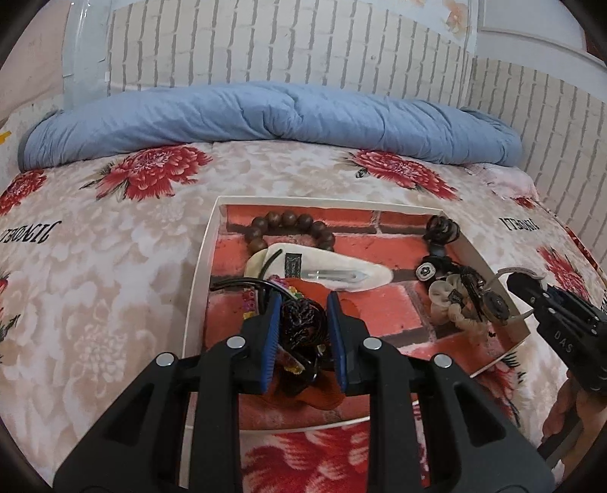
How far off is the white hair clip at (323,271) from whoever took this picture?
About 19.8 cm.

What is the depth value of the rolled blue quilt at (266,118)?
About 51.6 cm.

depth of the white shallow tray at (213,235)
About 23.1 cm.

